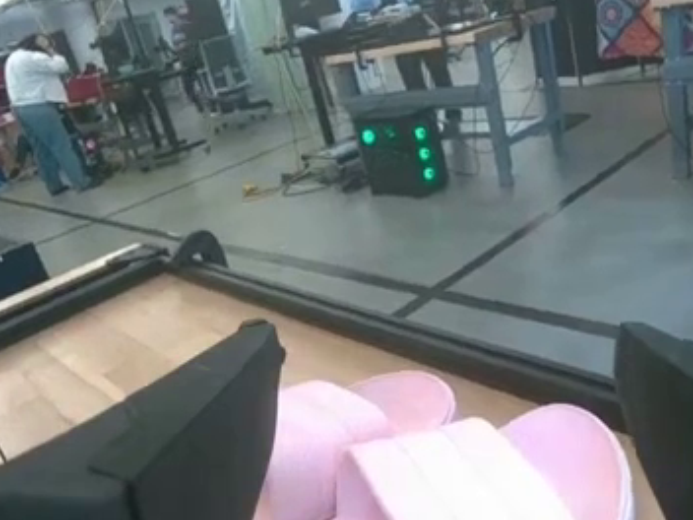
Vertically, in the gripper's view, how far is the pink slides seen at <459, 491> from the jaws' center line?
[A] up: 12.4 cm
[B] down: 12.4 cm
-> [B]
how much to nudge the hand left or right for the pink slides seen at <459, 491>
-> Right: 1.6 cm
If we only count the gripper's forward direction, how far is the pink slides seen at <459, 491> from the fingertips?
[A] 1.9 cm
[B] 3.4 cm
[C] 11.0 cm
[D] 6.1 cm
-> [C]
